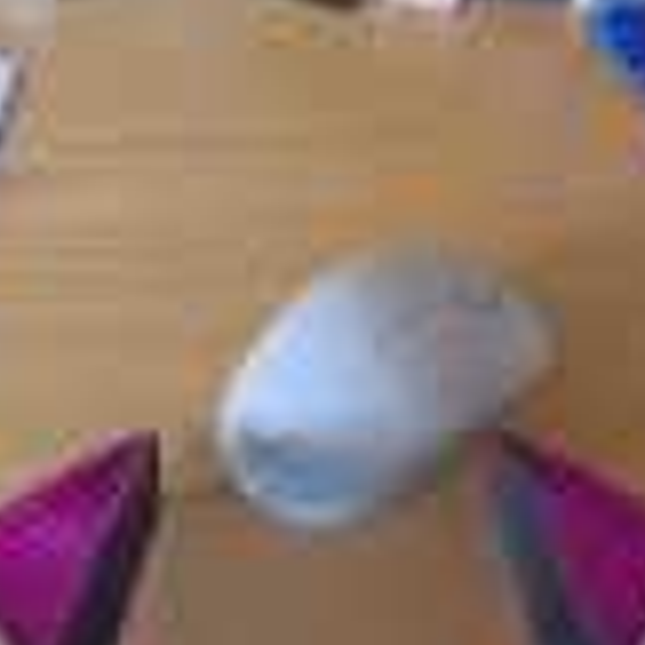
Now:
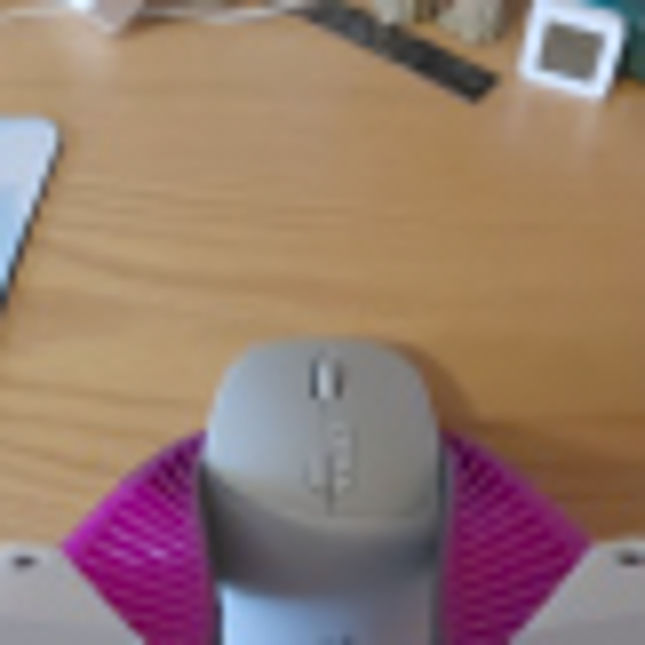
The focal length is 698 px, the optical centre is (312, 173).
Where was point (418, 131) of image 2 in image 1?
[302, 36]
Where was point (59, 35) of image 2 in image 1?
[5, 3]
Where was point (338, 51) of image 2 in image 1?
out of view
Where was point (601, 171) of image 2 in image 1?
[453, 50]
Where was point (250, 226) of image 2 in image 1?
[174, 108]
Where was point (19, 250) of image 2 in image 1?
out of view
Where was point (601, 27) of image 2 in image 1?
out of view
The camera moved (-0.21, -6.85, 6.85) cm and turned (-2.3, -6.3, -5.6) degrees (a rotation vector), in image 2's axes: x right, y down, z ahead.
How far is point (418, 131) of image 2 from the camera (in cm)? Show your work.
Same point in image 1: (302, 36)
Lens distortion: small
Without the rotation = (302, 36) rotated by (2.3, 6.3, 5.6) degrees = (394, 9)
Parallax in y = 9 - 131 = -122 px
Pixels from centre = 9 - 173 = -164 px
Depth = (focal length · move down - pixels from centre · move ahead) / parallax = (698 · (-6.85) - (-164) · 6.85) / (-122) = (-4781.3 - (-1123.4)) / (-122) = -3657.9 / (-122) = 30.0 cm
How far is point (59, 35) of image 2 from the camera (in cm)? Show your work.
Same point in image 1: (5, 3)
Lens distortion: too large to triangulate
Estimated depth ≈ 35.7 cm
